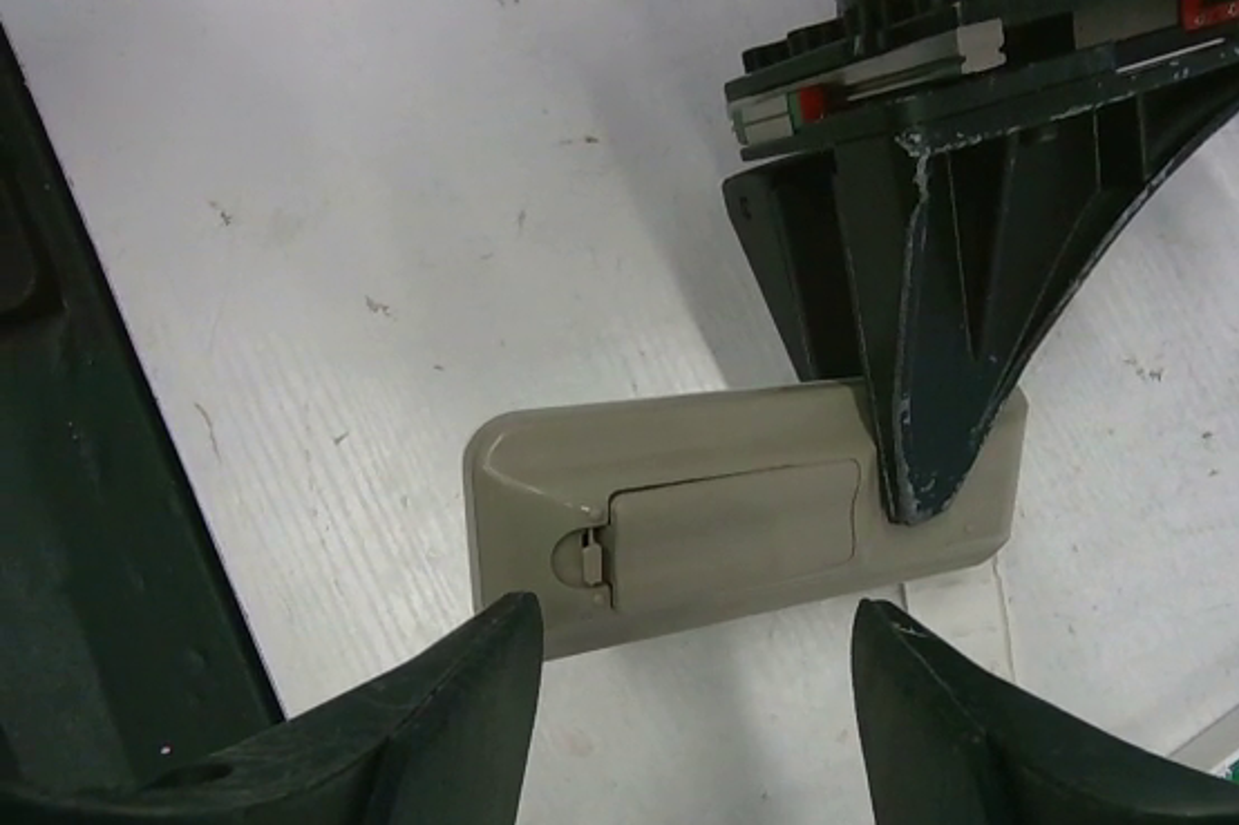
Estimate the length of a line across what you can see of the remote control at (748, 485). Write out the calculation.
Real span ≈ 4.6 cm
Edge pixels: (739, 391), (761, 611)
Apparent span = √((761 - 739)² + (611 - 391)²) = 221 px
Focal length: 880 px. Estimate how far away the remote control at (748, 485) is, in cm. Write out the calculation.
Depth = focal length · real span / apparent span = 880 · 4.6 / 221 = 18.3 cm
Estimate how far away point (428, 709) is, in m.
0.093
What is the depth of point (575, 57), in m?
0.264
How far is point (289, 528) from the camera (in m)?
0.241
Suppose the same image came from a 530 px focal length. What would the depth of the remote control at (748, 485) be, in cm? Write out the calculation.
Depth = focal length · real span / apparent span = 530 · 4.6 / 221 = 11.0 cm
